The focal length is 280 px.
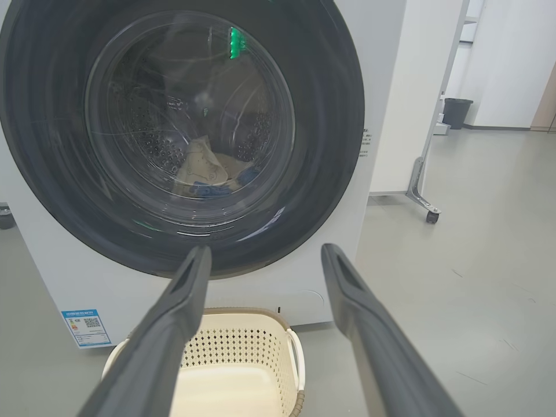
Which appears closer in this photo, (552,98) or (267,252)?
(267,252)

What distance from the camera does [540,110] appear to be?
8.874ft

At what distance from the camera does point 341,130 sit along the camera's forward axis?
408 mm

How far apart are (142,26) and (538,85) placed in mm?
3491

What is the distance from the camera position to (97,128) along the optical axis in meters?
0.378

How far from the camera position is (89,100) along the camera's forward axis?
1.180ft

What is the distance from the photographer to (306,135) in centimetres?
42.0

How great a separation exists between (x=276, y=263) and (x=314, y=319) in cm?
18.3

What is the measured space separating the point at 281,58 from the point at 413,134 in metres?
0.908

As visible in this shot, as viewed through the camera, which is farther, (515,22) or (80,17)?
(515,22)

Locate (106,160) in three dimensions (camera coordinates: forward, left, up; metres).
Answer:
(0.398, 0.250, 0.070)

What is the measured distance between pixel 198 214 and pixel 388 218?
986 millimetres

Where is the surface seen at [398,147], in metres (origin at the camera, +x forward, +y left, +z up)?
(1.127, -0.470, 0.236)

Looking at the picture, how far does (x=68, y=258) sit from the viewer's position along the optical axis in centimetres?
43.6

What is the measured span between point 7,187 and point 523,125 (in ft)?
12.183

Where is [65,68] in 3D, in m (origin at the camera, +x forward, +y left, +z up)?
(0.329, 0.261, 0.173)

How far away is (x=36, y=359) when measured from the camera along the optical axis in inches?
17.77

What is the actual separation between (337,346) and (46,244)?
2.075ft

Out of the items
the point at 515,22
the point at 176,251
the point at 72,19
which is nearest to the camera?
the point at 72,19

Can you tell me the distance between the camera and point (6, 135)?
13.07 inches

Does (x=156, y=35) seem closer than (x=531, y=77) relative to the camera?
Yes

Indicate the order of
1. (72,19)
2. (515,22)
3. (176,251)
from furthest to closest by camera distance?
1. (515,22)
2. (176,251)
3. (72,19)

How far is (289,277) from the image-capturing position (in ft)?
1.717
